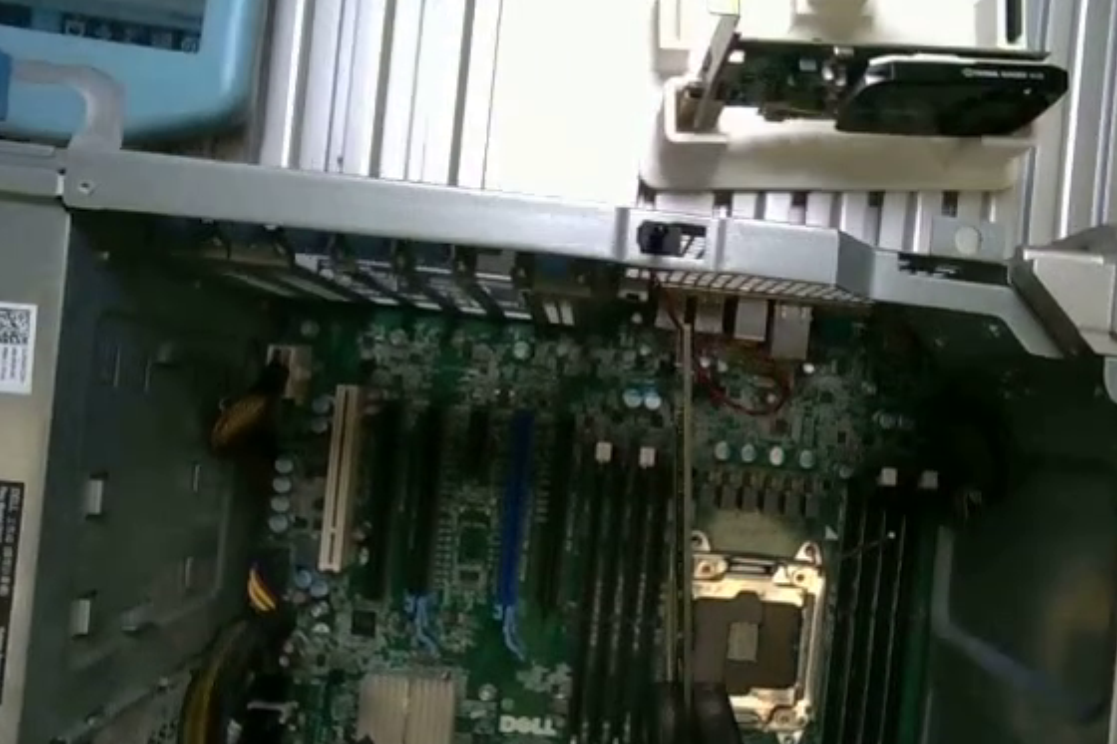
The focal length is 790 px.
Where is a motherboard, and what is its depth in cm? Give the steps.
Location: (473, 557)
Edges: (254, 560), (912, 549)
Span in the image = sqrt((912 - 254)^2 + (560 - 549)^2) = 658 px
Real span ≈ 31.1 cm
Distance from the camera = focal length * real span / span in the image = 790 * 31.1 / 658 = 37.3 cm
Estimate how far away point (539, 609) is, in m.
0.379
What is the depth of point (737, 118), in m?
0.387
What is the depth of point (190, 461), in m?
0.307
